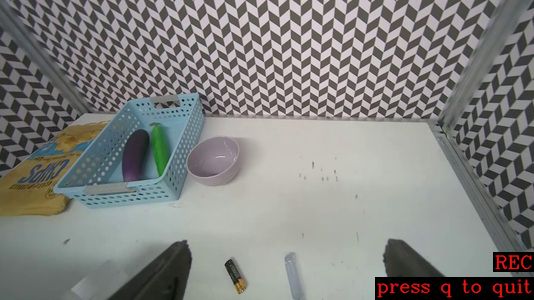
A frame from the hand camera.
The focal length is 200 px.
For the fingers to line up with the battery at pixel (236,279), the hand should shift 5 centimetres to the left.
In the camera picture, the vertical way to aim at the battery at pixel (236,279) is down.
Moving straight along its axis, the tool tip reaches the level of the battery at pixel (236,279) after 12 centimetres.
